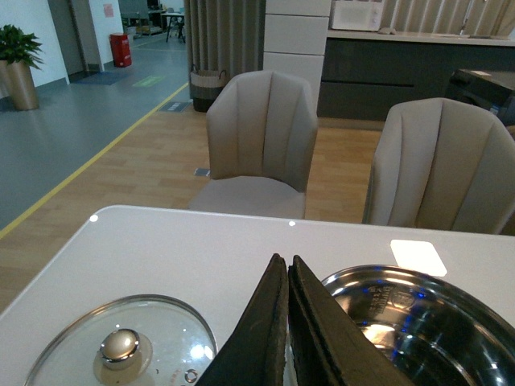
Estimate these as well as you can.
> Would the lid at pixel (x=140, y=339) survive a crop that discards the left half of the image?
no
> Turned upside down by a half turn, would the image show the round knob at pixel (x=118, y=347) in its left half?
no
